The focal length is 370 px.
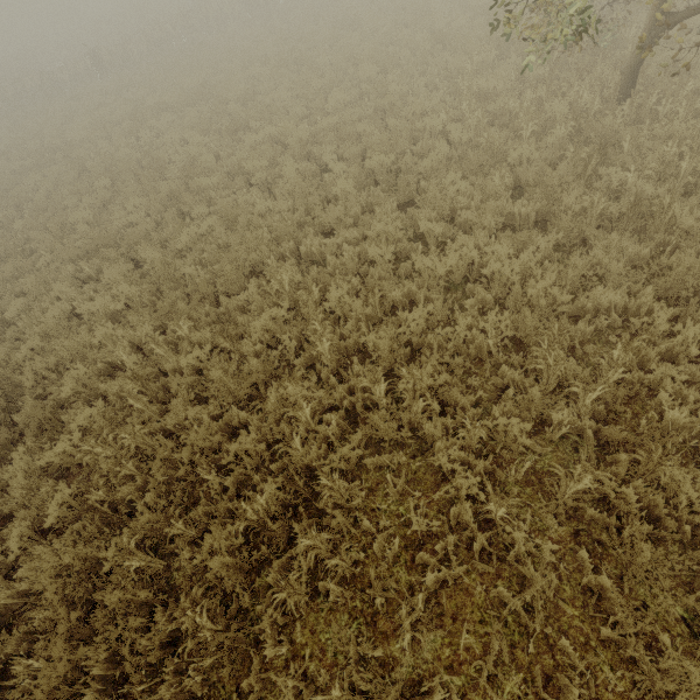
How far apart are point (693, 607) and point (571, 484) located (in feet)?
4.42

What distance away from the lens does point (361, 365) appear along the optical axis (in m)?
5.09

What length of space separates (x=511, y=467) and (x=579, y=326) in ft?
6.66

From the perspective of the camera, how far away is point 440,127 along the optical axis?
8528 mm

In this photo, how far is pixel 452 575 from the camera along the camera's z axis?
11.9ft

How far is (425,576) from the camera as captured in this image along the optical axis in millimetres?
3798

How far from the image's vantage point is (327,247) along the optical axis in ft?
23.0

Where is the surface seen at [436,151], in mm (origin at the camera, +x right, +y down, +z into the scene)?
(1753, -4023, 7545)

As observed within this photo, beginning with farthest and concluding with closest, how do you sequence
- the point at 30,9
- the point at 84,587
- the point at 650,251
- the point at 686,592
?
the point at 30,9 → the point at 650,251 → the point at 84,587 → the point at 686,592

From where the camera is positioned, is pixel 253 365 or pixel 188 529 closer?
pixel 188 529

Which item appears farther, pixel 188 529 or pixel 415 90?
pixel 415 90

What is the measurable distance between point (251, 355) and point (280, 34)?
63.6 ft

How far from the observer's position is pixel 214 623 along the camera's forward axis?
12.0ft

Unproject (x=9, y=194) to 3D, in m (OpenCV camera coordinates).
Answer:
(-12.61, -5.78, 13.73)

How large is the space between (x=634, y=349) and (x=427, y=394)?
248cm

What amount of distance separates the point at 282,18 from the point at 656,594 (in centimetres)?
2730

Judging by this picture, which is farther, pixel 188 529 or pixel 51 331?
pixel 51 331

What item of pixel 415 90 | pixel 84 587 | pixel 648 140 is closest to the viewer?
pixel 84 587

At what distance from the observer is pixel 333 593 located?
12.3ft

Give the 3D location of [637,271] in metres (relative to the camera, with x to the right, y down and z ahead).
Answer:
(4.07, -1.12, 5.31)

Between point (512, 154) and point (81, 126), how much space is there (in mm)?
18765

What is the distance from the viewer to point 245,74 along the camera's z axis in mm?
15517

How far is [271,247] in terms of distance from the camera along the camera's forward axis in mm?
7467
